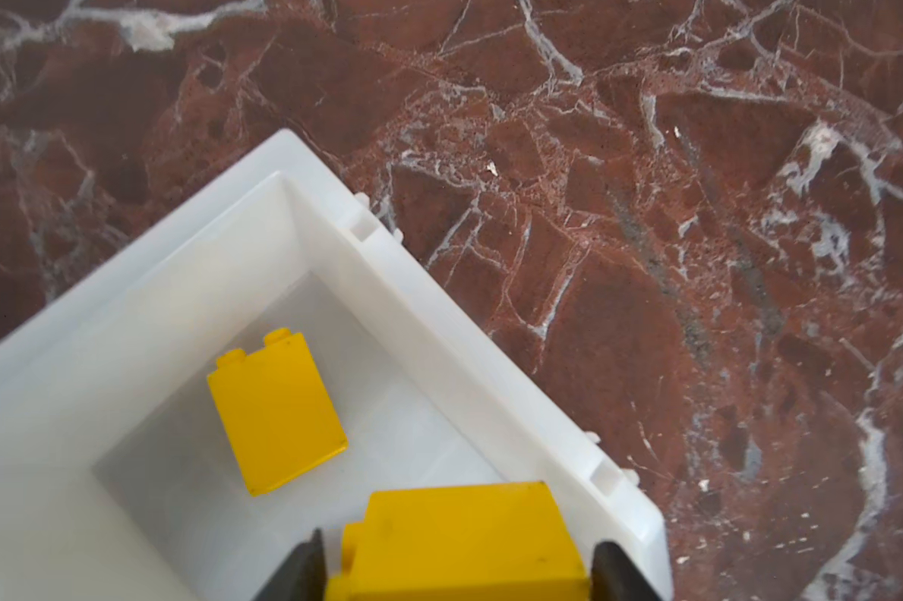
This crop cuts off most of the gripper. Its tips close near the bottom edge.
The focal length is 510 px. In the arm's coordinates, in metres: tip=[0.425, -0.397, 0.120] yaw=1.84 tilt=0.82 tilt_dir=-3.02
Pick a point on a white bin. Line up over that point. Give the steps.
White bin: at (410, 299)
Spot straight below the gripper: (454, 574)
Error right in the image ≈ -0.007 m
Error up in the image ≈ 0.058 m
Image right, in the arm's axes = (cos(yaw), sin(yaw)) = (cos(1.84), sin(1.84)) = (-0.266, 0.964)
Image up, in the arm's axes = (-sin(yaw), cos(yaw)) = (-0.964, -0.266)
Move = error right × image right + error up × image up = -0.007 × (-0.266, 0.964) + 0.058 × (-0.964, -0.266) = (-0.054, -0.022) m
Target = tip + move = (0.425, -0.397) + (-0.054, -0.022) = (0.371, -0.419) m
Length of the move = √((-0.054)² + (-0.022)²) = 0.058 m
Lined up to begin with (within 0.02 m)? 0.058 ≥ 0.02, so no
